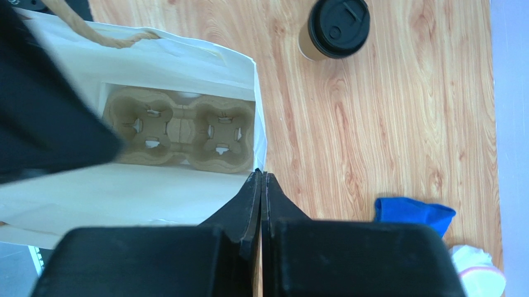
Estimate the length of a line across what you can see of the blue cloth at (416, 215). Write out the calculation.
Actual span ≈ 15.0 cm
Edges: (374, 205), (450, 223)
Span in pixels = √((450 − 374)² + (223 − 205)²) = 78 px
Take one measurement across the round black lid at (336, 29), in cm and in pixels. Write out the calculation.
Actual span ≈ 8.1 cm
Edges: (308, 29), (368, 29)
Span in pixels = 368 − 308 = 60 px
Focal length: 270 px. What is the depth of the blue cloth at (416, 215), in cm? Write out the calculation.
Depth = focal length × actual span / span in pixels = 270 × 15.0 / 78 = 51.9 cm
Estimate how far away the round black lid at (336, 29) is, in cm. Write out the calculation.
Depth = focal length × actual span / span in pixels = 270 × 8.1 / 60 = 36.5 cm
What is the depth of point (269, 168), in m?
0.463
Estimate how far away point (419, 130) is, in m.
0.515
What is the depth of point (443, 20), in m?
0.497
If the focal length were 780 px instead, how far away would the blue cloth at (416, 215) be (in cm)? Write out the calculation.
Depth = focal length × actual span / span in pixels = 780 × 15.0 / 78 = 150.0 cm
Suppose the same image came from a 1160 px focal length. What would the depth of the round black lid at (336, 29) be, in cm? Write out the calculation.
Depth = focal length × actual span / span in pixels = 1160 × 8.1 / 60 = 156.6 cm
